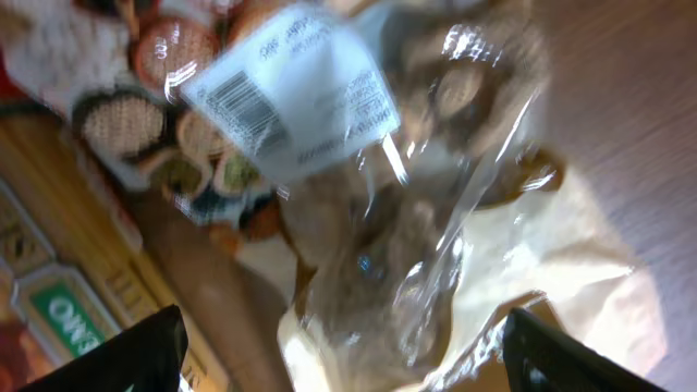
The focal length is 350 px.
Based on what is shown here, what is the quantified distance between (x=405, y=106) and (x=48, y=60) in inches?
3.50

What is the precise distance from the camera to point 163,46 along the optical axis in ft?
0.28

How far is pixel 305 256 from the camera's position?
115 mm

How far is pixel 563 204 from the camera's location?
12.6 centimetres

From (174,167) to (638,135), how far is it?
17.9 cm

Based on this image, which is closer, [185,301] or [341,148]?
[341,148]

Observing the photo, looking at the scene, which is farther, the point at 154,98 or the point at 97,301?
the point at 97,301

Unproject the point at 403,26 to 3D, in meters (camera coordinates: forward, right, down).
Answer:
(0.095, 0.016, -0.046)

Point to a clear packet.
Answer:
(414,218)

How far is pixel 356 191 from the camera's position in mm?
110

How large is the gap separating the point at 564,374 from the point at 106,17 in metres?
0.13

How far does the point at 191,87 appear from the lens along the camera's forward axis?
3.69 inches

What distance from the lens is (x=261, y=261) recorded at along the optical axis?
0.380 feet

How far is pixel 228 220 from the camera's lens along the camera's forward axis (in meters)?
0.12

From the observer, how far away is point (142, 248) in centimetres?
14.1

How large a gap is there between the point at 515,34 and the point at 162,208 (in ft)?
0.46

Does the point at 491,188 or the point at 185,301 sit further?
the point at 185,301

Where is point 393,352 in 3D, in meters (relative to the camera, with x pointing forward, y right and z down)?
(0.122, 0.017, 0.054)
